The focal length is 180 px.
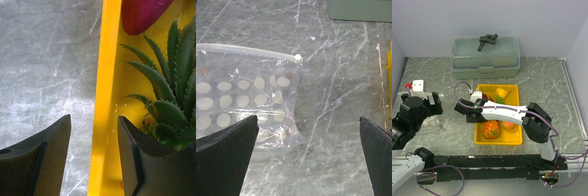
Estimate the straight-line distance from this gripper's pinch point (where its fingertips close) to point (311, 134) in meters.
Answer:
0.262

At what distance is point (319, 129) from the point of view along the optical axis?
402 millimetres

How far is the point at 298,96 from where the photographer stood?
16.83 inches

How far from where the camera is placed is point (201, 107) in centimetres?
43.2

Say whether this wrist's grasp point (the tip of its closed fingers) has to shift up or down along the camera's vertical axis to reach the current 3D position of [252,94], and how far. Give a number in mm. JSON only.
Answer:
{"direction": "up", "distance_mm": 28}

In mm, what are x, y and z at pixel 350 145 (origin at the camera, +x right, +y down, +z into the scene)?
(128, 109, 389)

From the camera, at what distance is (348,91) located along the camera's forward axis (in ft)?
1.392

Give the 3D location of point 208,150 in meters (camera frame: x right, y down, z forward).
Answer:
(-0.039, 0.025, 0.087)

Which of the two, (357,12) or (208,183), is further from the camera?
(357,12)

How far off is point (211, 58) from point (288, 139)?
279mm

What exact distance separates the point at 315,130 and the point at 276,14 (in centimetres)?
33.3

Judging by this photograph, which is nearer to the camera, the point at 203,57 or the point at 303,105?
the point at 303,105

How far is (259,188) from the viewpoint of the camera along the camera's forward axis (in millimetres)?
377

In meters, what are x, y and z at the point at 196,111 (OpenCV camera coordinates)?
(-0.221, 0.031, 0.429)

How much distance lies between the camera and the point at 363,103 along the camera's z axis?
0.414m

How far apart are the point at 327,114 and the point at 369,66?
17.1cm

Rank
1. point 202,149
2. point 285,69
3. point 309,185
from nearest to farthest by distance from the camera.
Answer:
point 202,149
point 309,185
point 285,69

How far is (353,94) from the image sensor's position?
0.421 m

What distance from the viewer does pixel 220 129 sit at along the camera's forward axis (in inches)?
16.37

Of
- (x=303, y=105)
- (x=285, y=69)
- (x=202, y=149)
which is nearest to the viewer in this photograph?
(x=202, y=149)

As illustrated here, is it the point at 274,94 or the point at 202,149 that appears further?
the point at 274,94

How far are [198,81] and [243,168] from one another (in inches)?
15.16

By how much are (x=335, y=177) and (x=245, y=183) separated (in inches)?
7.52

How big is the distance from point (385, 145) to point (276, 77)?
0.373 m

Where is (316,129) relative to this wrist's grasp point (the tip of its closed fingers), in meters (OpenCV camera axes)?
(0.041, 0.054, 0.255)

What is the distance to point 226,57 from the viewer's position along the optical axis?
46.2 centimetres

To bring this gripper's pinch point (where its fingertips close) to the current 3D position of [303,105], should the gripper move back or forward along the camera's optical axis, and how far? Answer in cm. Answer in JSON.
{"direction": "forward", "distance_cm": 27.2}
